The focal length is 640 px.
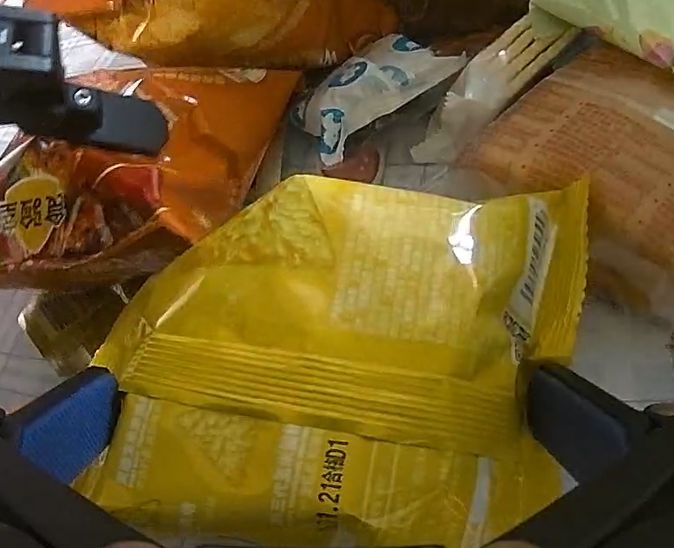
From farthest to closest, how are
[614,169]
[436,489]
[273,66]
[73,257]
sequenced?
[273,66]
[73,257]
[614,169]
[436,489]

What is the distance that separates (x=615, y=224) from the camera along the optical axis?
0.149 metres

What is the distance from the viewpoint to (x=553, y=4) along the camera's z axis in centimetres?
18.9

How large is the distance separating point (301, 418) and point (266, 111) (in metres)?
0.160

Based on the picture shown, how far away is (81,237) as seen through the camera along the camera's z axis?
0.200 metres

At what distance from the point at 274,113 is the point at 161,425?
0.531ft

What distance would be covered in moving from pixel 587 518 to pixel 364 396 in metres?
0.059

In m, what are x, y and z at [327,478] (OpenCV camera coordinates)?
(-0.001, 0.037, 0.112)

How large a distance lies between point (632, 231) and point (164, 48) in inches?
6.65

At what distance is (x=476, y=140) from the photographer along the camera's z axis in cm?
19.1

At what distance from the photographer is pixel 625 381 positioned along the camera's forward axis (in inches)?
6.46

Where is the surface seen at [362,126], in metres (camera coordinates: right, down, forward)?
(0.010, -0.054, 0.234)

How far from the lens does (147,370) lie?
12.2 cm

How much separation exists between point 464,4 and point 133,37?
151 millimetres

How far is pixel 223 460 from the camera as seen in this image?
0.114 m

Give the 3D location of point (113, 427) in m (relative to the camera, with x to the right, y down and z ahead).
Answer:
(-0.043, 0.031, 0.119)

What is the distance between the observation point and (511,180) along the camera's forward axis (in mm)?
176

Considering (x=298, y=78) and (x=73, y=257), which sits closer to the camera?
(x=73, y=257)

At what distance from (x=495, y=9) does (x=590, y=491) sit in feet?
0.844

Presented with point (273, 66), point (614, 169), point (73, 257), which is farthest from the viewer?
point (273, 66)

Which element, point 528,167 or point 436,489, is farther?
point 528,167

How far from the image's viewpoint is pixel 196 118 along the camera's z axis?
0.220m
